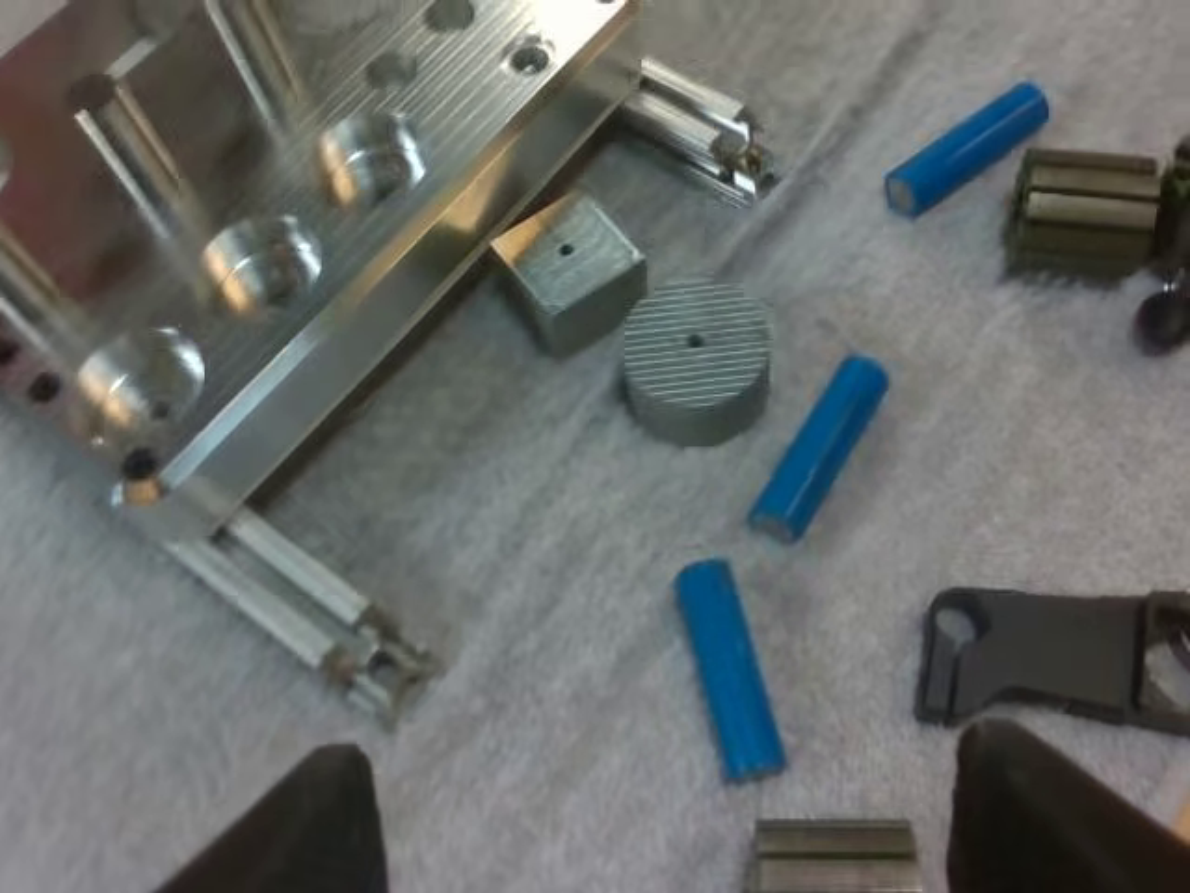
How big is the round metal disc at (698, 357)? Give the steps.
Actual size ≈ 5.4 cm
Edge pixels: (698, 283), (698, 445)
Size in the image = 445 - 283 = 162 px
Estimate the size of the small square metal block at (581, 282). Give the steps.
Actual size ≈ 4.8 cm
Edge pixels: (538, 214), (612, 330)
Size in the image = sqrt((612 - 538)^2 + (330 - 214)^2) = 138 px
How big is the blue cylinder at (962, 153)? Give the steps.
Actual size ≈ 6.8 cm
Edge pixels: (889, 204), (1045, 97)
Size in the image = sqrt((1045 - 889)^2 + (204 - 97)^2) = 189 px
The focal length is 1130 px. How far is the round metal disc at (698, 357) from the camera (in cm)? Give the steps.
Distance from the camera = focal length * actual size / size in the image = 1130 * 5.4 / 162 = 37.7 cm
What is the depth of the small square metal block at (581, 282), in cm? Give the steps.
Distance from the camera = focal length * actual size / size in the image = 1130 * 4.8 / 138 = 39.3 cm
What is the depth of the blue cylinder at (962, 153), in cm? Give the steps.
Distance from the camera = focal length * actual size / size in the image = 1130 * 6.8 / 189 = 40.7 cm
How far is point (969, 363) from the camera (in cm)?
38.9
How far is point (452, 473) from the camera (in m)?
0.390
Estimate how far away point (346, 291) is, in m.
0.360
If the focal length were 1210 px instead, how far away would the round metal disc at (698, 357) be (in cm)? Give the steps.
Distance from the camera = focal length * actual size / size in the image = 1210 * 5.4 / 162 = 40.3 cm
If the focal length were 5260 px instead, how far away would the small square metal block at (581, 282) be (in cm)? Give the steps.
Distance from the camera = focal length * actual size / size in the image = 5260 * 4.8 / 138 = 183.0 cm
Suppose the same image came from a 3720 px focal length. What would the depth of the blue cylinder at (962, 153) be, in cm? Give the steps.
Distance from the camera = focal length * actual size / size in the image = 3720 * 6.8 / 189 = 133.8 cm
